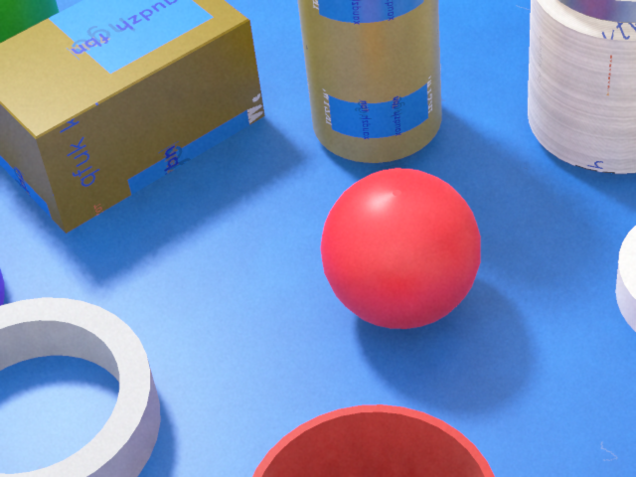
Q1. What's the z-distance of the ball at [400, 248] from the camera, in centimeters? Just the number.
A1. 56

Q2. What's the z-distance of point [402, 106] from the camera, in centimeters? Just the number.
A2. 65

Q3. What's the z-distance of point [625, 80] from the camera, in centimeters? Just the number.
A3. 61

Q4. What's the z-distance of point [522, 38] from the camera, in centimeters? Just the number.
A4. 73

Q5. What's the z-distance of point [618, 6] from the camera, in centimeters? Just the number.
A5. 59

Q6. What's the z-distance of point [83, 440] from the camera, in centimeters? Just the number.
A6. 58

